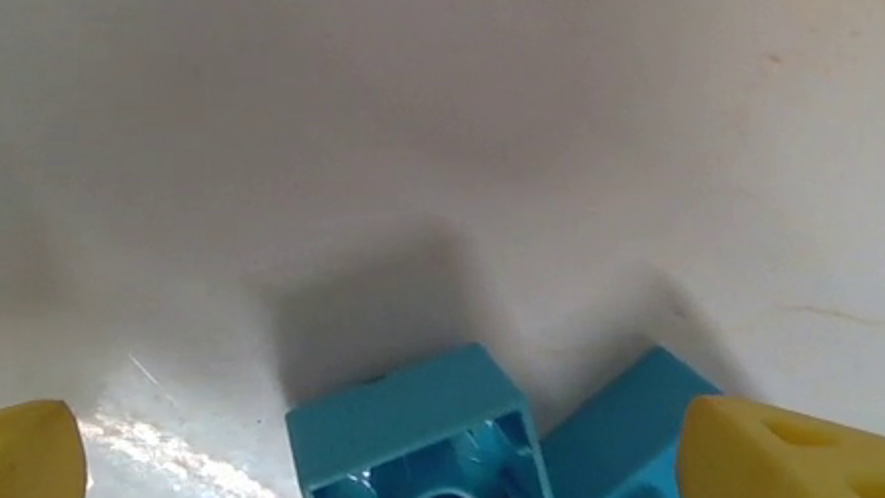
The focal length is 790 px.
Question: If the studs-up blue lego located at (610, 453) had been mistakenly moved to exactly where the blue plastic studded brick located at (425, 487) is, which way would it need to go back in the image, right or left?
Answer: Right.

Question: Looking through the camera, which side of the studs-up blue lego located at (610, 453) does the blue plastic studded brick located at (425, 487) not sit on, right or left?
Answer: Right.

